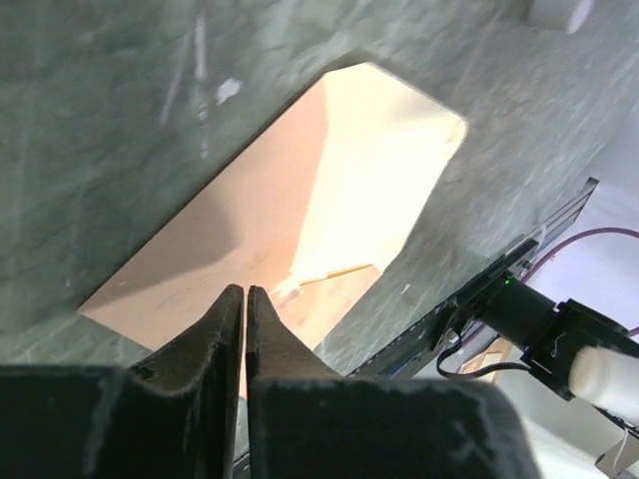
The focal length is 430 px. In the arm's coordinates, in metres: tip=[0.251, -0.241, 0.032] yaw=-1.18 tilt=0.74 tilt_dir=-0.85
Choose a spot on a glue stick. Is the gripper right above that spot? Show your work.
Glue stick: at (633, 386)
Going straight down, the gripper lands at: (211, 262)
Gap right in the picture: about 0.065 m
Gap up in the picture: about -0.003 m
Picture right, in the arm's axes = (cos(yaw), sin(yaw)) = (cos(-1.18), sin(-1.18)) = (0.381, -0.925)
Picture up, in the arm's axes = (-sin(yaw), cos(yaw)) = (0.925, 0.381)
Move = gap right * picture right + gap up * picture up = 0.065 * (0.381, -0.925) + (-0.003) * (0.925, 0.381) = (0.022, -0.061) m
Goal = tip + move = (0.251, -0.241) + (0.022, -0.061) = (0.273, -0.302) m
Length of the move = sqrt(0.022^2 + (-0.061)^2) = 0.065 m
Lined up (within 0.02 m)? 0.065 >= 0.02, so no
